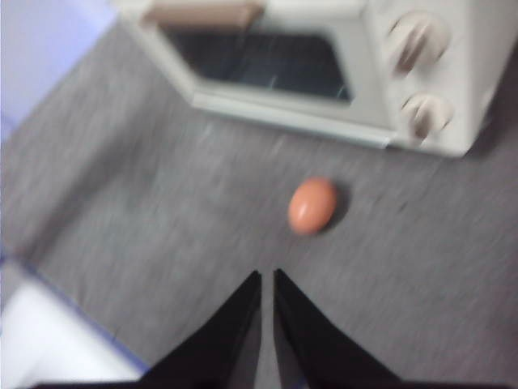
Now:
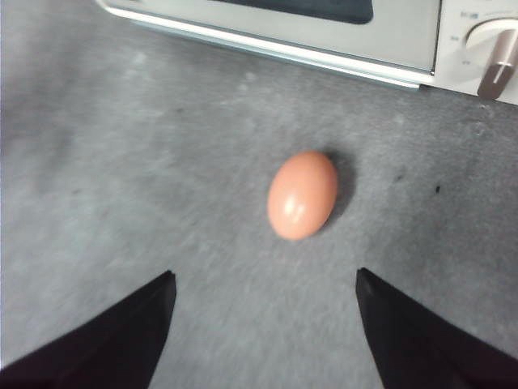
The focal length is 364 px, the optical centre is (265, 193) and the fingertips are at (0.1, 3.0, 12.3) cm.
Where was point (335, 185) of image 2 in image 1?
[334, 199]
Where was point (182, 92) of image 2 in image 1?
[235, 151]
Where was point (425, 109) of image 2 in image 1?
[395, 160]
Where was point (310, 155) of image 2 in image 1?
[318, 184]
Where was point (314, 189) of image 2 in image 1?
[319, 202]
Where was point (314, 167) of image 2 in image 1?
[320, 191]
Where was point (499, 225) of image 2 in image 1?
[445, 227]
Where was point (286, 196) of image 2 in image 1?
[300, 206]
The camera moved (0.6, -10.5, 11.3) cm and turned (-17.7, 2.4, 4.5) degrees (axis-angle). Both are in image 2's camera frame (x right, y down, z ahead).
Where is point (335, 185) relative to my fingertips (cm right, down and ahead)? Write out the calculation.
Match in image 1: (334, 199)
Lens distortion: small
With the camera's turn undone = (334, 199) rotated by (17.7, -2.4, -4.5) degrees = (317, 79)
Disparity in y = 79 - 185 = -106 px
Pixels from centre = 79 - 193 = -114 px
Depth = (focal length * move down - pixels from centre * move ahead) / disparity = (364 * (-10.5) - (-114) * 11.3) / (-106) = (-3822 - (-1288.2)) / (-106) = -2533.8 / (-106) = 23.9 cm
Right of the camera = (x - centre x) * depth / focal length = (335 - 265) * 23.9 / 364 = 4.6 cm
Down from the camera = (y - centre y) * depth / focal length = (185 - 193) * 23.9 / 364 = -0.5 cm
From the fingertips = (right, down, depth) - fingertips = (4.6, -0.5, 23.9) - (0.1, 3.0, 12.3) = (4.5, -3.5, 11.6) cm
Would the fingertips close on that exact spot? no
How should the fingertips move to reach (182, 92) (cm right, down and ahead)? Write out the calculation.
Match in image 1: (235, 151)
Lens distortion: small
With the camera's turn undone = (235, 151) rotated by (17.7, -2.4, -4.5) degrees = (208, 32)
Disparity in y = 32 - 92 = -60 px
Pixels from centre = 32 - 193 = -161 px
Depth = (focal length * move down - pixels from centre * move ahead) / disparity = (364 * (-10.5) - (-161) * 11.3) / (-60) = (-3822 - (-1819.3)) / (-60) = -2002.7 / (-60) = 33.4 cm
Right of the camera = (x - centre x) * depth / focal length = (182 - 265) * 33.4 / 364 = -7.6 cm
Down from the camera = (y - centre y) * depth / focal length = (92 - 193) * 33.4 / 364 = -9.3 cm
From the fingertips = (right, down, depth) - fingertips = (-7.6, -9.3, 33.4) - (0.1, 3.0, 12.3) = (-7.7, -12.3, 21.1) cm
Would the fingertips close on that exact spot? no
